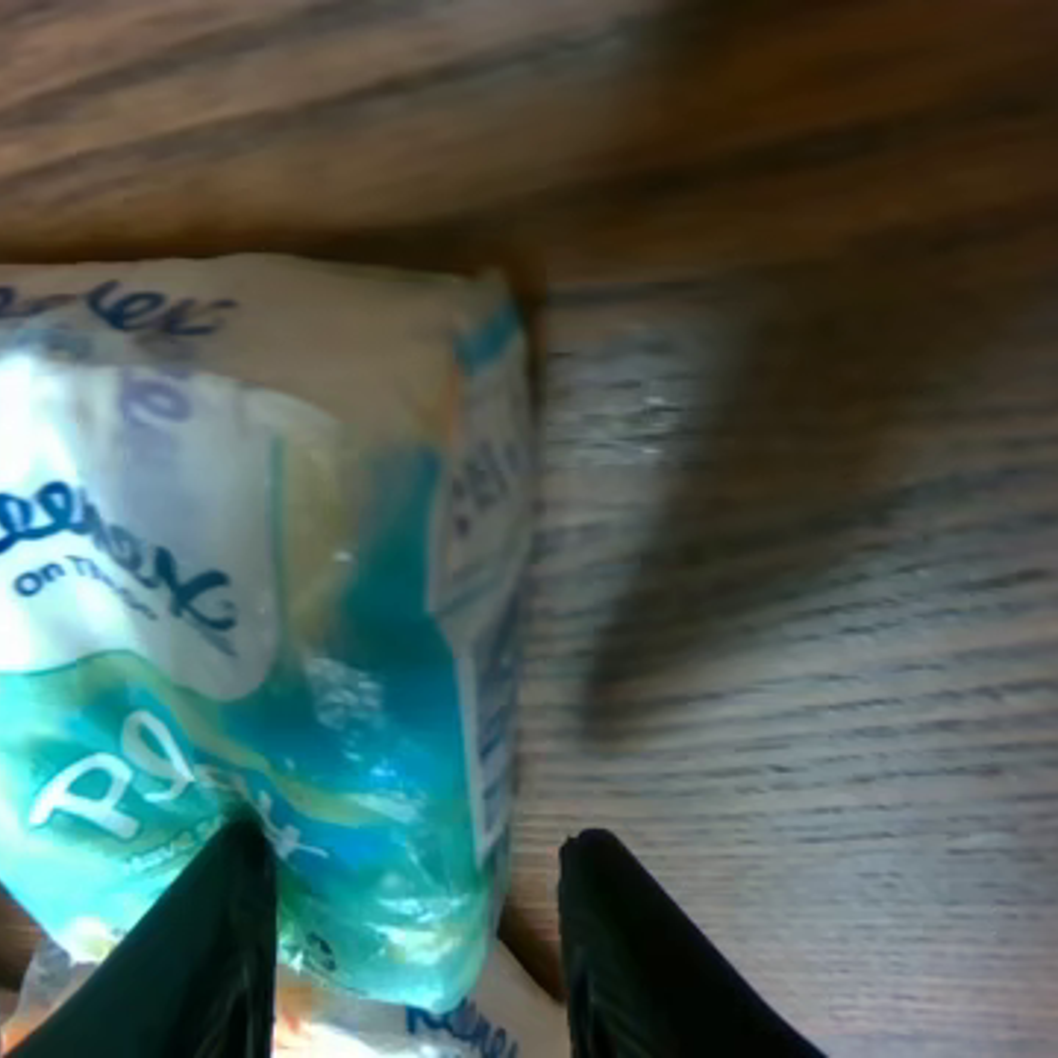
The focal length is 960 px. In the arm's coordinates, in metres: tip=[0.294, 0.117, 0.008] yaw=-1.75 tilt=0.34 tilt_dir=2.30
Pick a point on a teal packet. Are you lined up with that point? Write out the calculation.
Teal packet: pixel (121, 495)
Where the gripper would land: (442, 875)
Gap right in the picture ≈ -0.022 m
Gap up in the picture ≈ 0.047 m
Picture right, in the arm's axes = (cos(yaw), sin(yaw)) = (cos(-1.75), sin(-1.75)) = (-0.178, -0.984)
Picture up, in the arm's axes = (-sin(yaw), cos(yaw)) = (0.984, -0.178)
Move = gap right × picture right + gap up × picture up = -0.022 × (-0.178, -0.984) + 0.047 × (0.984, -0.178) = (0.050, 0.013) m
New position = tip + move = (0.294, 0.117) + (0.050, 0.013) = (0.344, 0.130) m
Distance to move = √(0.050² + 0.013²) = 0.052 m
Lined up (within 0.02 m)? 0.052 ≥ 0.02, so no
